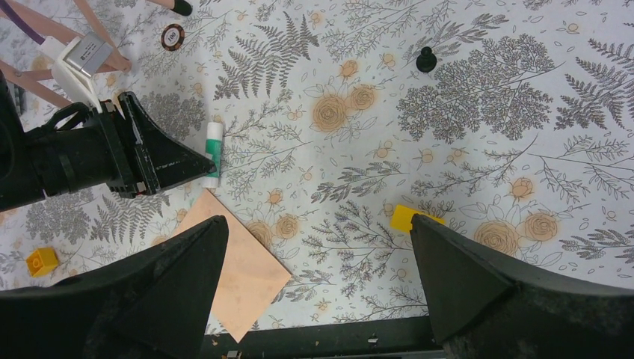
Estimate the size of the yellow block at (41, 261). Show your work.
Actual size ≈ 3.8 cm
Opposite edges: (37, 249), (46, 273)
Size in pixels = √((46 - 37)² + (273 - 249)²) = 26 px
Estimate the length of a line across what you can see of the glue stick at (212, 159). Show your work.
Actual size ≈ 8.5 cm
Opposite edges: (210, 188), (215, 122)
Size in pixels = √((215 - 210)² + (188 - 122)²) = 66 px
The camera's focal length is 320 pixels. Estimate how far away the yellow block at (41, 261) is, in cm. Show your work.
Depth = focal length · actual size / size in pixels = 320 · 3.8 / 26 = 46.8 cm
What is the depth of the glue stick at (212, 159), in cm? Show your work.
Depth = focal length · actual size / size in pixels = 320 · 8.5 / 66 = 41.2 cm
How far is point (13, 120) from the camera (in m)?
0.241
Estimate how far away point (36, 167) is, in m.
0.268
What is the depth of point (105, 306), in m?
0.066
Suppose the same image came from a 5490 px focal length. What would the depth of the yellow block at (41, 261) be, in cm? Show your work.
Depth = focal length · actual size / size in pixels = 5490 · 3.8 / 26 = 802.4 cm
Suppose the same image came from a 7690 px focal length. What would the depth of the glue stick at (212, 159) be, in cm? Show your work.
Depth = focal length · actual size / size in pixels = 7690 · 8.5 / 66 = 990.4 cm
